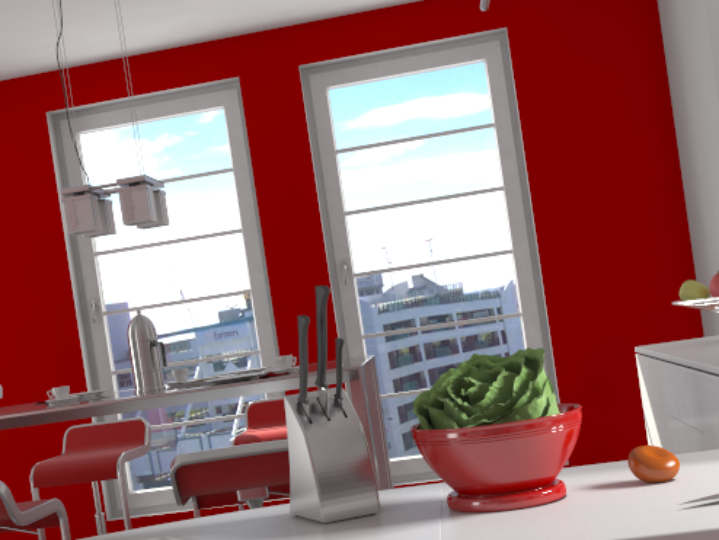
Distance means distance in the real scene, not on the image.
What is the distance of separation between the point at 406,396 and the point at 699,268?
149 cm

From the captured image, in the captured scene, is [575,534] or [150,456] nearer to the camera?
[575,534]

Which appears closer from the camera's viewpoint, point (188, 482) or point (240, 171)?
point (188, 482)

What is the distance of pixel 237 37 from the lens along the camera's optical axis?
643cm

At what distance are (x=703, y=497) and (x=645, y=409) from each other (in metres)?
3.49

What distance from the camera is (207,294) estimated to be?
653 cm

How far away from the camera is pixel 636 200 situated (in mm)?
6284

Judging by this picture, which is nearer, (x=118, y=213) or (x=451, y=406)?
(x=451, y=406)

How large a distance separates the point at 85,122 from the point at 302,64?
3.80 ft

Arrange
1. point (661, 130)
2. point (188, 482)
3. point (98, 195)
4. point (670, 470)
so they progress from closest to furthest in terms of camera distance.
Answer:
point (670, 470), point (188, 482), point (98, 195), point (661, 130)

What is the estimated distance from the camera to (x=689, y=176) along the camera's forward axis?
20.0 ft

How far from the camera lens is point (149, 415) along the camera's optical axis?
6.53 meters

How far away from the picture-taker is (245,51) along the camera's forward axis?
6.42 metres

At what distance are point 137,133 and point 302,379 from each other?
16.2 ft

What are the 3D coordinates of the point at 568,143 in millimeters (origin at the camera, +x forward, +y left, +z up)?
(6312, -974, 591)

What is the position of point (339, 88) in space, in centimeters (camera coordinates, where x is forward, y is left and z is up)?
(651, 10, 90)

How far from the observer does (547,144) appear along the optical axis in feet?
20.7

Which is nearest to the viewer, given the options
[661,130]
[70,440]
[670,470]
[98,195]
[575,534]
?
[575,534]

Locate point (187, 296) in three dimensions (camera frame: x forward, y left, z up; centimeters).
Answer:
(654, 88, -13)

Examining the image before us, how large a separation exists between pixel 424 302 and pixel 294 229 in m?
0.73

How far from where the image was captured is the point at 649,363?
188 inches

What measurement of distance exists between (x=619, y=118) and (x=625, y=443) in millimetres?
1528

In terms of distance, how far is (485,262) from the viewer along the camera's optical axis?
254 inches
